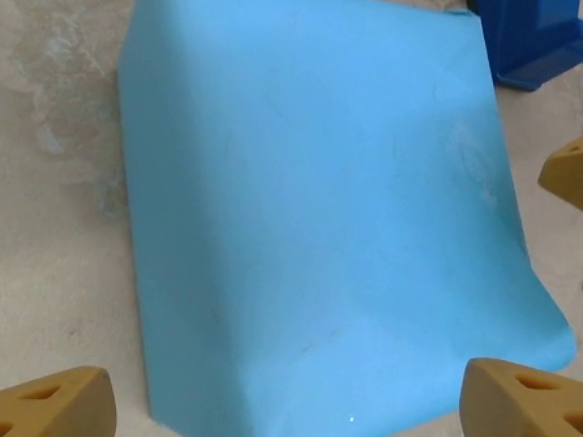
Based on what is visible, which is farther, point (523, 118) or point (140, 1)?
point (523, 118)

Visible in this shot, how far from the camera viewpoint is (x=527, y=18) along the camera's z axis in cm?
33.5

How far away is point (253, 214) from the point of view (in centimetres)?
14.6

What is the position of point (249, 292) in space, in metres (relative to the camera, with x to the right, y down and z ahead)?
(-0.012, 0.021, 0.142)

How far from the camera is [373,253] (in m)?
0.165

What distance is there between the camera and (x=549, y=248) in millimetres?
372

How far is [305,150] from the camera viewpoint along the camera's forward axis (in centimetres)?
15.9

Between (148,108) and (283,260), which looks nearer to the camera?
(283,260)

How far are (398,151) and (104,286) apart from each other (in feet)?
0.394

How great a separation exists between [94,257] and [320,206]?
0.303ft

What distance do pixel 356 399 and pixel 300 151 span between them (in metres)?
0.076

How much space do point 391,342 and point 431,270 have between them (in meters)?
0.031

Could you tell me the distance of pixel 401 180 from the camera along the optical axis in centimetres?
17.8

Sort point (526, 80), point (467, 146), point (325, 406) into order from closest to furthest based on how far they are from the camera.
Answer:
point (325, 406) → point (467, 146) → point (526, 80)

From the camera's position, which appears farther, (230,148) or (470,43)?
(470,43)

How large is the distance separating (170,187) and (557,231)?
1.065 feet

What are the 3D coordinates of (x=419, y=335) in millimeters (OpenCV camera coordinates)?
(41, 38, 167)

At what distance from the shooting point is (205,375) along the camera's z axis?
0.495 feet

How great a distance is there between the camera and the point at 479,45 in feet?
0.725

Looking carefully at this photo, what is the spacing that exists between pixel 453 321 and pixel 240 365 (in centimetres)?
7.8

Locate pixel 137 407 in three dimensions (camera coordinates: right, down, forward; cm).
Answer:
(-5.8, 7.1, 19.2)

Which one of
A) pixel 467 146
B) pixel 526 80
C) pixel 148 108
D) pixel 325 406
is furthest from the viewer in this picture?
pixel 526 80

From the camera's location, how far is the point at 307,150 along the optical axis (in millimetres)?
159
